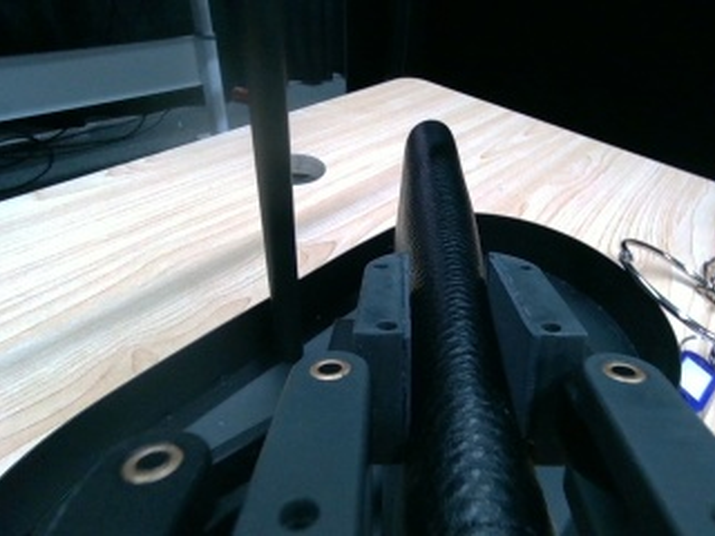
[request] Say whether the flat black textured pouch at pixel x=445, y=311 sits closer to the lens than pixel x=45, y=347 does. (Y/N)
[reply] Y.
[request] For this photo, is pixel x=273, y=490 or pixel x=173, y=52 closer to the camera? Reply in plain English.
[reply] From the camera's viewpoint, the closer of pixel x=273, y=490 and pixel x=173, y=52 is pixel x=273, y=490.
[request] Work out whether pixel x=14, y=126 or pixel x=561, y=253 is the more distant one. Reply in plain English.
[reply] Out of pixel x=14, y=126 and pixel x=561, y=253, the one further from the camera is pixel x=14, y=126.
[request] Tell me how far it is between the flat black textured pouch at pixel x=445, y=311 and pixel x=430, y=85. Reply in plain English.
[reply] The actual distance between the flat black textured pouch at pixel x=445, y=311 and pixel x=430, y=85 is close to 0.493 meters.
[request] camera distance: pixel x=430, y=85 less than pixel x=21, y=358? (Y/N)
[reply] N.
